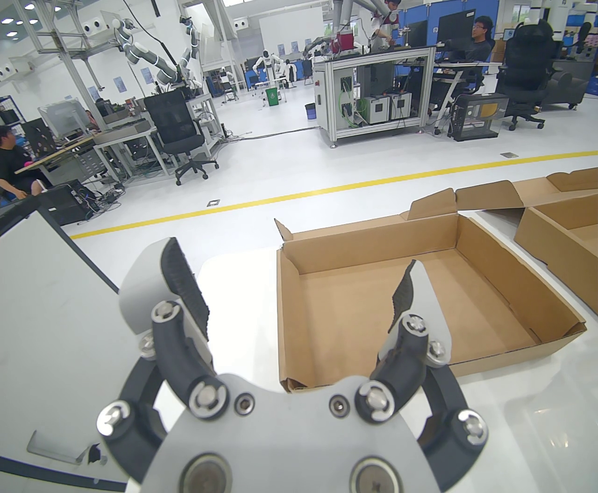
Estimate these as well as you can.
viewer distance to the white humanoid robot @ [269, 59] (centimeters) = 559.5
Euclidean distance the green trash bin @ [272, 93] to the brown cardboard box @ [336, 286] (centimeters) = 644.2
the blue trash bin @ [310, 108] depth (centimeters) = 399.4
